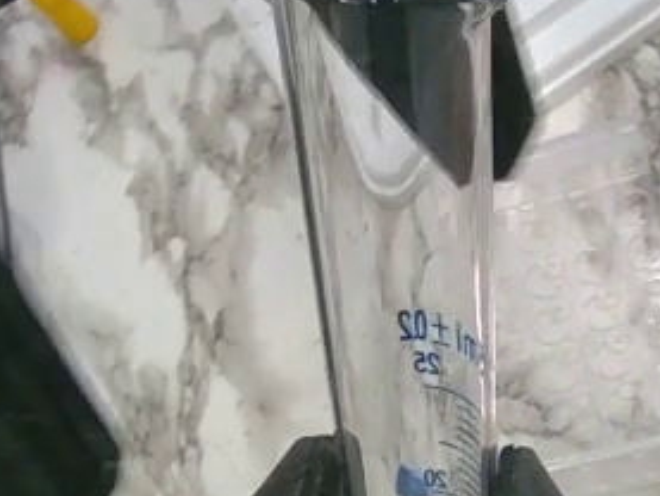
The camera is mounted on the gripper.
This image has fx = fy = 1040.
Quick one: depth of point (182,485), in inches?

17.3 in

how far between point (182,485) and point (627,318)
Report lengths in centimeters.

19.8 cm

